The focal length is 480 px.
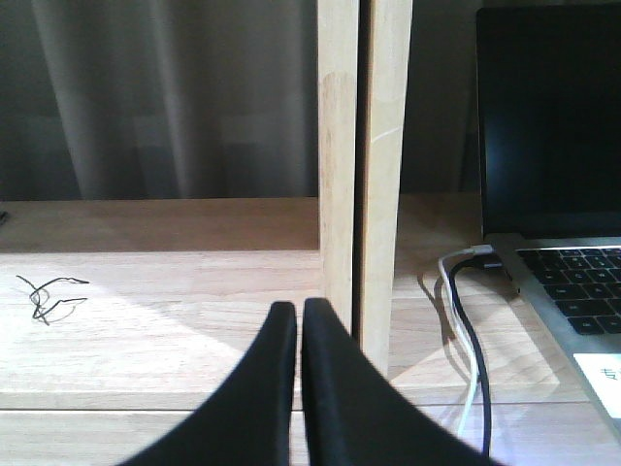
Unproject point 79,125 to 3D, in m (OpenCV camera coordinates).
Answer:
(-0.276, -0.109, 0.607)

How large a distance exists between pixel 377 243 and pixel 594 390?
0.16 m

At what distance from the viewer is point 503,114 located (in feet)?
1.51

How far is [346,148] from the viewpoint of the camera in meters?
0.24

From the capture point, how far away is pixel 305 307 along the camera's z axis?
0.11 metres

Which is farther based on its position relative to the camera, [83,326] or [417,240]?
[417,240]

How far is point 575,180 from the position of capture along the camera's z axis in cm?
45.9

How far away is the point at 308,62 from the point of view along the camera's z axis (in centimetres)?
59.4

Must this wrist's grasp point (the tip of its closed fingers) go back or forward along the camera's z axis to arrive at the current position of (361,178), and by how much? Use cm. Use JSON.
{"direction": "forward", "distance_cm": 14.0}

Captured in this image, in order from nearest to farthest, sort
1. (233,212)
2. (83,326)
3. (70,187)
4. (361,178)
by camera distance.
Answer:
1. (361,178)
2. (83,326)
3. (233,212)
4. (70,187)

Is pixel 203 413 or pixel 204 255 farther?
pixel 204 255

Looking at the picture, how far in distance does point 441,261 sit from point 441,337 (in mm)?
78

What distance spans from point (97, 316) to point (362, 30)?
298mm

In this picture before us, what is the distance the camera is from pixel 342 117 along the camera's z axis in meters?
0.24

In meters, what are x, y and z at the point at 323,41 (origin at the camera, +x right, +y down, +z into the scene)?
(0.011, -0.079, 0.224)

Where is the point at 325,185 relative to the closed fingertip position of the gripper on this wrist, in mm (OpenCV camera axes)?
(13, -44, 136)

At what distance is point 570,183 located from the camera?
0.46 m

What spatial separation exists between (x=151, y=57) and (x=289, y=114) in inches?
7.21

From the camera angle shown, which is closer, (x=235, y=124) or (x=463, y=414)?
(x=463, y=414)

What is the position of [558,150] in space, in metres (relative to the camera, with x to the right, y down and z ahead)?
(0.244, -0.058, 0.459)

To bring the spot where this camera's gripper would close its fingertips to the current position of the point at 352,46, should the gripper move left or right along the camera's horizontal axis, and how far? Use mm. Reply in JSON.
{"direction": "right", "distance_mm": 24}

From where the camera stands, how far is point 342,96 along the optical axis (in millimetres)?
231

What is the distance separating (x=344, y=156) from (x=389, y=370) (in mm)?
163

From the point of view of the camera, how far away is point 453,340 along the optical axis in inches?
13.74

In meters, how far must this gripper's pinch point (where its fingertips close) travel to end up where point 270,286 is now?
0.29

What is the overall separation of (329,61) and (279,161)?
1.412 feet

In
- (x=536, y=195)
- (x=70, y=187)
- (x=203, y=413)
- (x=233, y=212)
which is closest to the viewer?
(x=203, y=413)
